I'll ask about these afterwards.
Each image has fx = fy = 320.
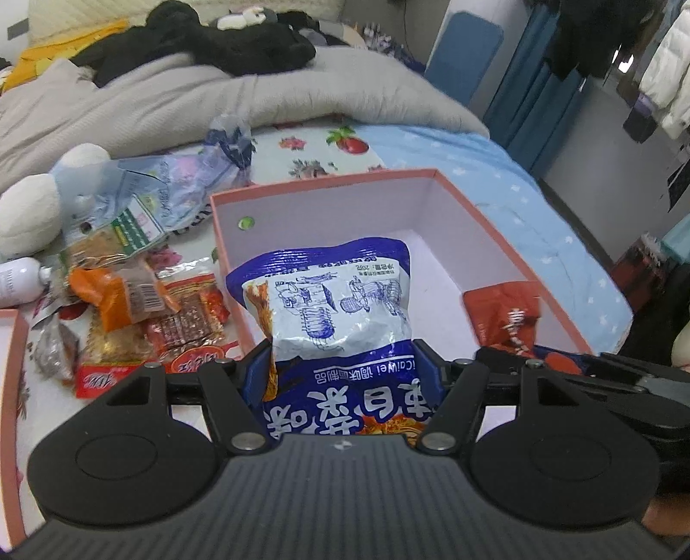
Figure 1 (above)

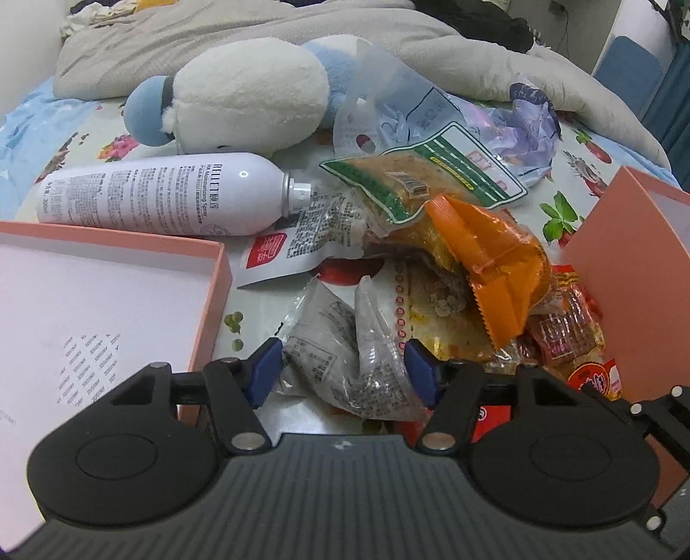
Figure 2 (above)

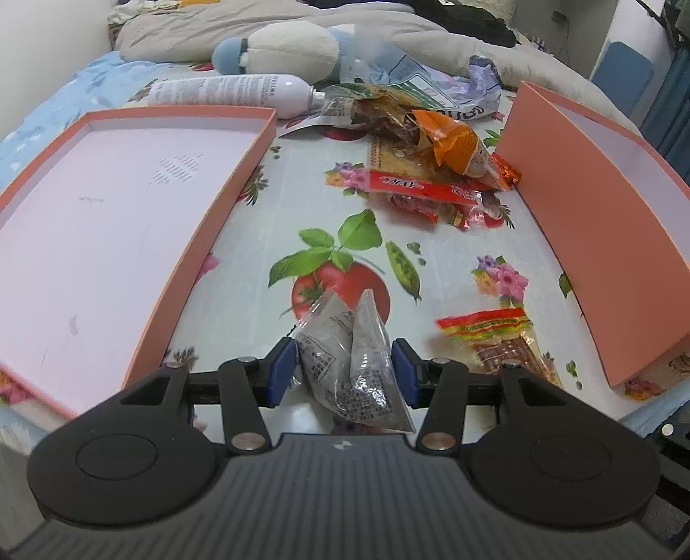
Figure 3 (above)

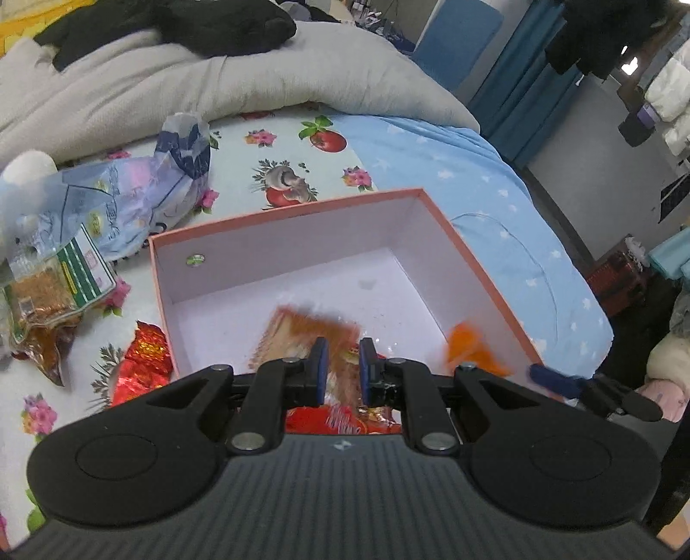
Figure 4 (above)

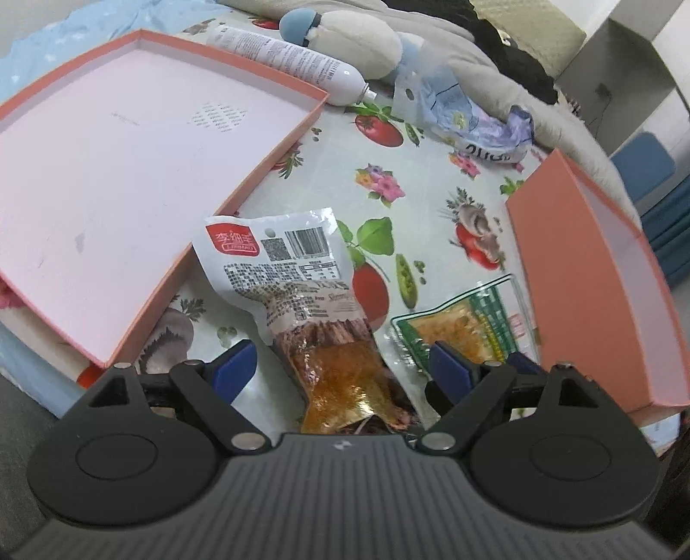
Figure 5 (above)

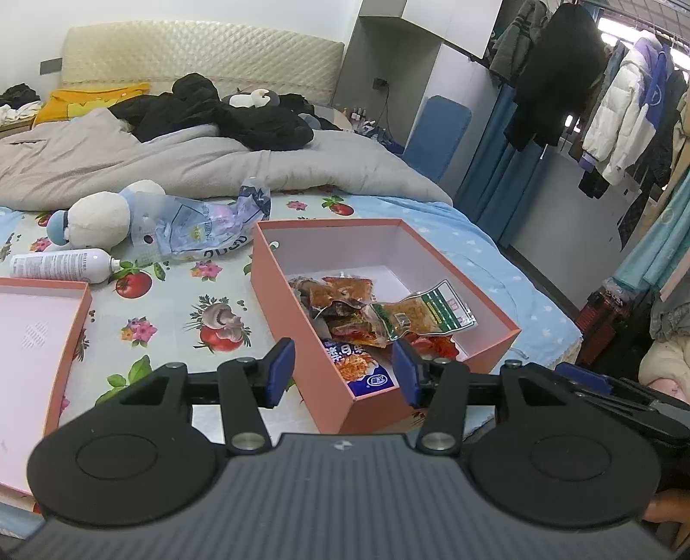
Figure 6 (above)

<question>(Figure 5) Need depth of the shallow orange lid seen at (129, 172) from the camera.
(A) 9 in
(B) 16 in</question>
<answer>A</answer>
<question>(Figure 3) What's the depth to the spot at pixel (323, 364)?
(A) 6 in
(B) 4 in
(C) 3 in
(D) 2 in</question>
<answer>A</answer>
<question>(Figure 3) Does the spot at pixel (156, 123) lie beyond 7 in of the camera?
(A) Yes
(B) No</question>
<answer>A</answer>
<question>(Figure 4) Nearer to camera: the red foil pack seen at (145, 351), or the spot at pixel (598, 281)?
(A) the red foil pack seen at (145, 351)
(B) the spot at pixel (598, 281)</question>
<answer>A</answer>
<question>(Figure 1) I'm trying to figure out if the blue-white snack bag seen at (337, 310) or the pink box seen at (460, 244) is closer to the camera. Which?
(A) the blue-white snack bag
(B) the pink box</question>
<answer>A</answer>
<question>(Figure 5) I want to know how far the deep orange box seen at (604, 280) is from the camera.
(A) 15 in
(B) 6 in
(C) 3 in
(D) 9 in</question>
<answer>D</answer>
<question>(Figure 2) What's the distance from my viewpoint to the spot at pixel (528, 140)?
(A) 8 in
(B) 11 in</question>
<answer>B</answer>
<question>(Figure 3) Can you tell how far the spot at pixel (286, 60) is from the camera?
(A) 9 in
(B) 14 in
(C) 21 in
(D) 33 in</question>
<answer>B</answer>
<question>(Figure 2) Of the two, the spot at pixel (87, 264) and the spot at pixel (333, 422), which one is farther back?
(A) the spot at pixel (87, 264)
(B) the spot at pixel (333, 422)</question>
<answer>A</answer>
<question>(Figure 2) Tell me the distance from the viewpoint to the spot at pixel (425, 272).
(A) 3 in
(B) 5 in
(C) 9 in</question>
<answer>C</answer>
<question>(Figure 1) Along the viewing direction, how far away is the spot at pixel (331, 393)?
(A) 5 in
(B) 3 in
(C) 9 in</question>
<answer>A</answer>
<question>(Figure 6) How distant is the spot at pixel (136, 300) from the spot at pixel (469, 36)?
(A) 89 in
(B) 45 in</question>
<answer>A</answer>
